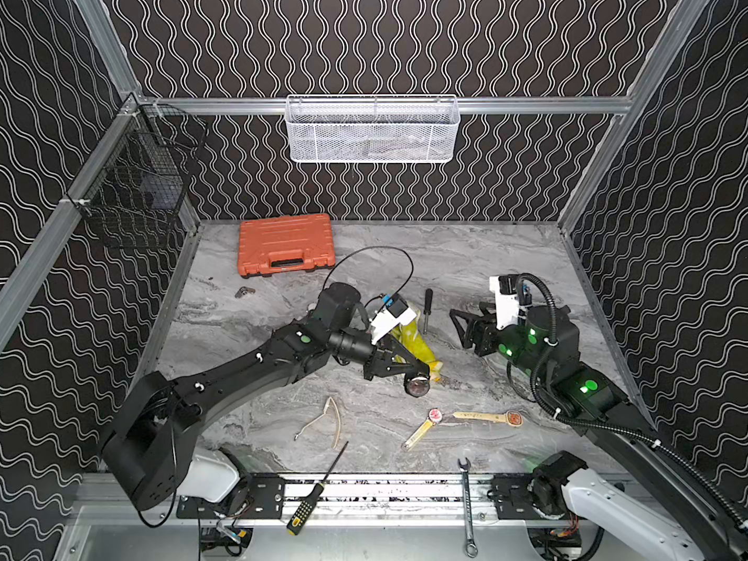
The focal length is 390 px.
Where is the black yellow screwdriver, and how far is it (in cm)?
(302, 515), 72.2 cm
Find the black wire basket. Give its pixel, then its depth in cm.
(132, 192), 96.0 cm
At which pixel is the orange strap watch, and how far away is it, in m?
(516, 420), 0.845 m
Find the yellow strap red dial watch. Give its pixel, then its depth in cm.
(435, 416), 85.7 cm
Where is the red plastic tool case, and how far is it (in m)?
(303, 243), 1.127 m
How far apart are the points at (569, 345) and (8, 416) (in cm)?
85.3
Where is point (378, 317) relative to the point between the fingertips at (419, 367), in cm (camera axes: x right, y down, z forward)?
-7.7, -9.6, -3.4
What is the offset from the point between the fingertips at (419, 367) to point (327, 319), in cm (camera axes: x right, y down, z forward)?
-16.1, -10.0, -8.3
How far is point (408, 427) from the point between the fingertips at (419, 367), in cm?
21.0
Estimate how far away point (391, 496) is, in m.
0.77
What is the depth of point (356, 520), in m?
0.75
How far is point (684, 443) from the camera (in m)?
0.81
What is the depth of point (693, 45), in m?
0.80
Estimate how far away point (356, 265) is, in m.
1.13
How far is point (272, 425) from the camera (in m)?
0.85
